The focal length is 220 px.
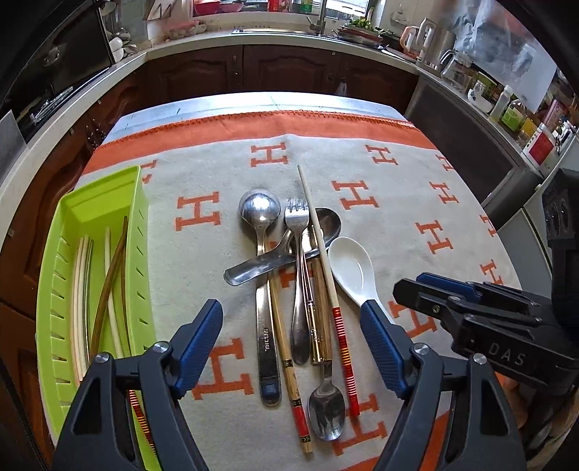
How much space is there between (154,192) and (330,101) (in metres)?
0.384

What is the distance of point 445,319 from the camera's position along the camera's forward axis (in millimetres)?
101

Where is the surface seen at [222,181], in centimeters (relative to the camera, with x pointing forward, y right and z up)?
(23.0, -7.2, 7.1)

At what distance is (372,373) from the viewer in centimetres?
14.5

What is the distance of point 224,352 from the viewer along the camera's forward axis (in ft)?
0.477

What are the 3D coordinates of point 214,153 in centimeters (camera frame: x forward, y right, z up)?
(25.4, -9.2, 11.6)

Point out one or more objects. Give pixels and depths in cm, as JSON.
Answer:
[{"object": "H-print cloth", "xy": [379, 173], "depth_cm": 27.2}, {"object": "fork", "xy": [298, 221], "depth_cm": 19.2}]

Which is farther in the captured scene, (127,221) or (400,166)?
(400,166)

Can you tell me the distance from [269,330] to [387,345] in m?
0.095

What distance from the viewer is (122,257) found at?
0.165 meters

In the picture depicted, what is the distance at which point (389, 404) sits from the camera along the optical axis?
13.1cm

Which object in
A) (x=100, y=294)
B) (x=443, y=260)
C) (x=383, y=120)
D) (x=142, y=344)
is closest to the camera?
(x=142, y=344)

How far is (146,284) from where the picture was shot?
0.512ft

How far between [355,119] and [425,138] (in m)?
0.170

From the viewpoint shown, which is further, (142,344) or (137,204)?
(137,204)

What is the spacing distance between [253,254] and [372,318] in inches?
4.67

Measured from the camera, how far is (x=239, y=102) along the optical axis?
350 millimetres

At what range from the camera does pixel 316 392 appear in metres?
0.133
